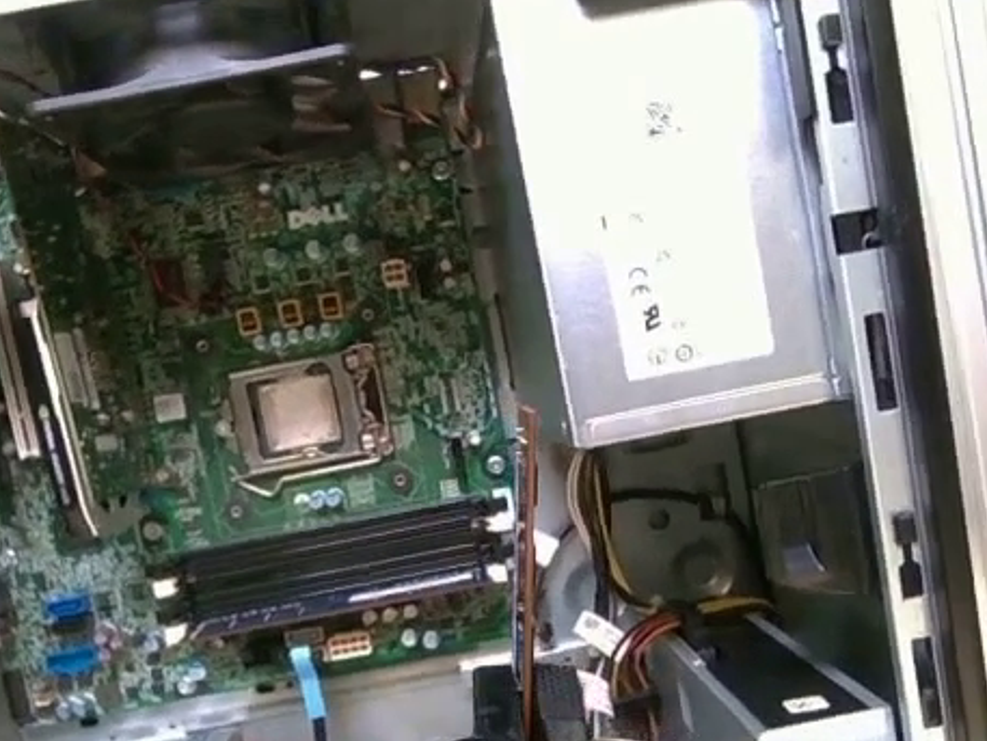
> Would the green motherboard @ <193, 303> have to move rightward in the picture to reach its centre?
yes
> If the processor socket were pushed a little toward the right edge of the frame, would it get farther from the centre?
no
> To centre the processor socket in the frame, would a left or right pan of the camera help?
left
